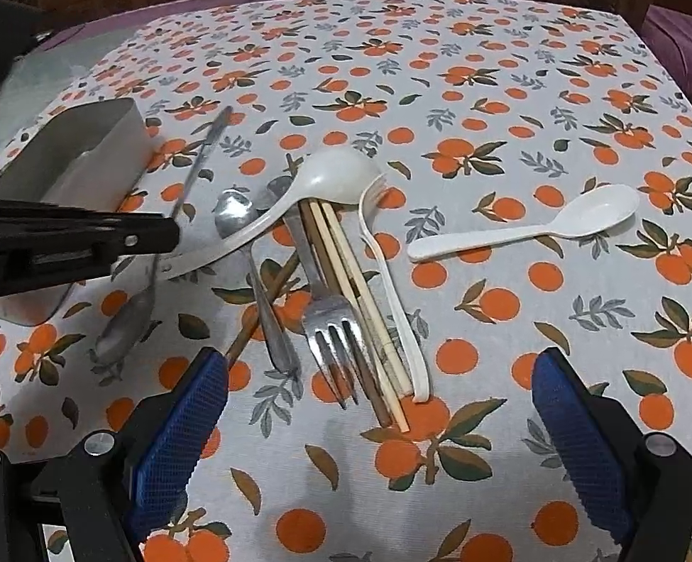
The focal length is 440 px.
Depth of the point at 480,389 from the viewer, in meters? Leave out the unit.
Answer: 0.199
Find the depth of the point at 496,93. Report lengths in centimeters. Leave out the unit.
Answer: 36.0
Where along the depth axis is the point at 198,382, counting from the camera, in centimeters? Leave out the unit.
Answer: 10.5
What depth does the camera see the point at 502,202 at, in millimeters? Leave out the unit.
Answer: 272
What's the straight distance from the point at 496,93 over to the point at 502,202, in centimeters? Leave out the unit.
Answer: 15.4
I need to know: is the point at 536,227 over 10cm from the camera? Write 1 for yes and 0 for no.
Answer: 1
